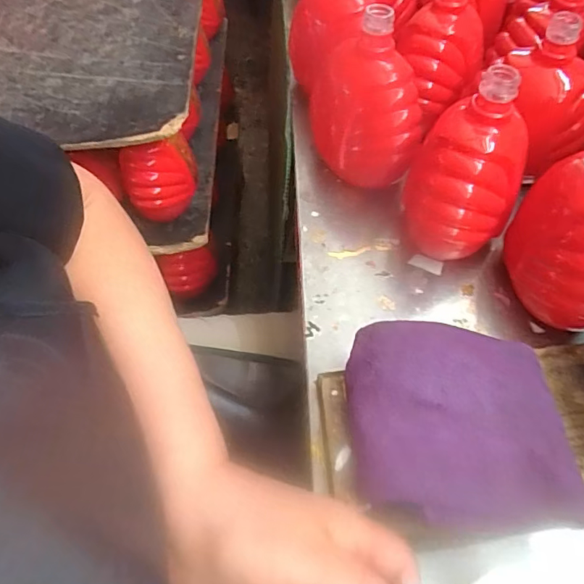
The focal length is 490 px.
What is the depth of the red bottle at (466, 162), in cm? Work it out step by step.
Opposite edges: (507, 65), (434, 260)
Actual span ~ 17.5 cm
Apparent span = sqrt((507 - 434)**2 + (260 - 65)**2) = 208 px
Depth = focal length * actual span / apparent span = 490 * 17.5 / 208 = 41.2 cm
